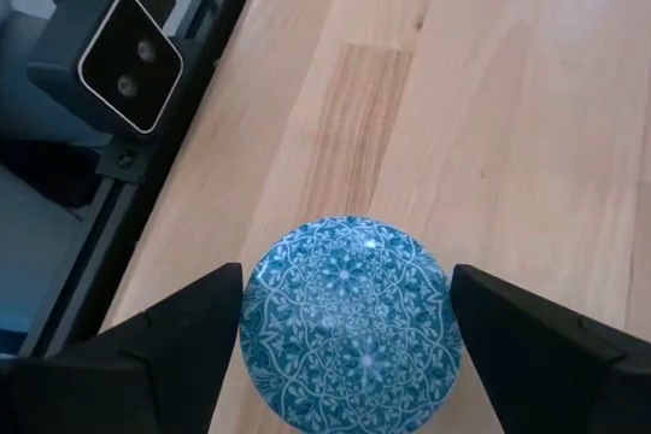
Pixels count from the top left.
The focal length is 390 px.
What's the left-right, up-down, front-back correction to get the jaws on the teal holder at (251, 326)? Left 2.7 cm / down 0.7 cm / back 1.1 cm.
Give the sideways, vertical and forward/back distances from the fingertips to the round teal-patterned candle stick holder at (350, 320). Left 0.2 cm / down 0.5 cm / back 1.1 cm.
